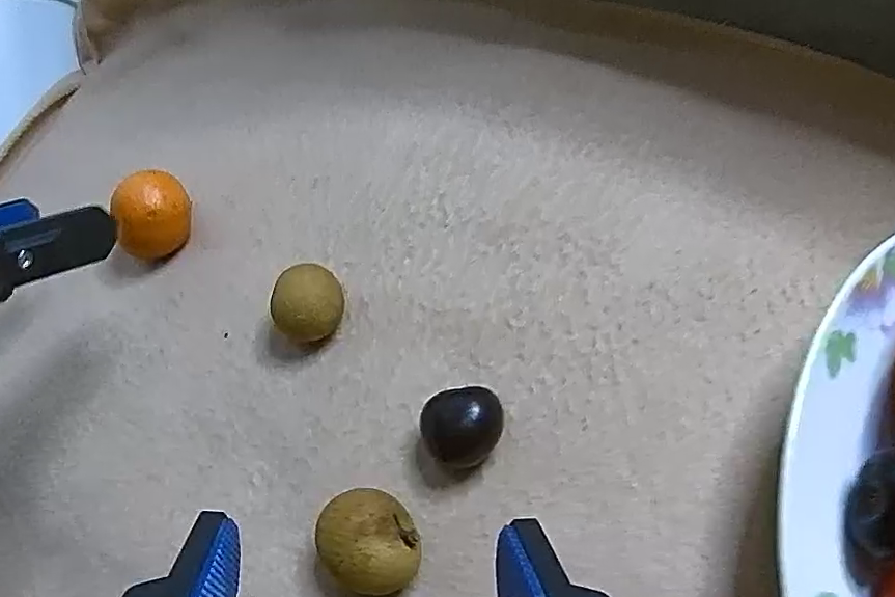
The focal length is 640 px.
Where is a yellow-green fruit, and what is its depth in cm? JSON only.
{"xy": [365, 531], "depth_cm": 16.0}
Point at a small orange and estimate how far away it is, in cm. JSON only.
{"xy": [151, 202], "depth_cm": 23.9}
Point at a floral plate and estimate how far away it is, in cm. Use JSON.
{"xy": [843, 413], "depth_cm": 12.8}
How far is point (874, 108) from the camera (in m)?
0.17
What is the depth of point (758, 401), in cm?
15.8
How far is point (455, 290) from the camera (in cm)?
20.6
